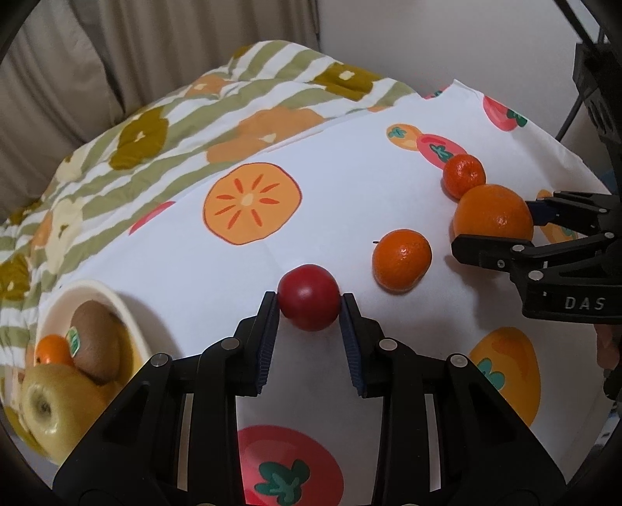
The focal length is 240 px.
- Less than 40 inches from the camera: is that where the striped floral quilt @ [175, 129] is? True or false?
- true
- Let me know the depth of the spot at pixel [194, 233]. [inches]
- The estimated depth of the spot at pixel [194, 233] from the camera is 7.0 inches.
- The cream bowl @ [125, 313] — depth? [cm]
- The estimated depth of the cream bowl @ [125, 313] from the camera is 11.0 centimeters.
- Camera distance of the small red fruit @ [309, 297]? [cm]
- The camera sees the small red fruit @ [309, 297] at a depth of 10.7 centimeters.
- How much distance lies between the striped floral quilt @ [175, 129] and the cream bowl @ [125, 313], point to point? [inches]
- Taking depth into account, the striped floral quilt @ [175, 129] and the cream bowl @ [125, 313] are 24.2 inches apart.
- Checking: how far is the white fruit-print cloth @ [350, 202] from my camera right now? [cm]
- The z-distance from the camera to the white fruit-print cloth @ [350, 202] is 17.9 centimeters.
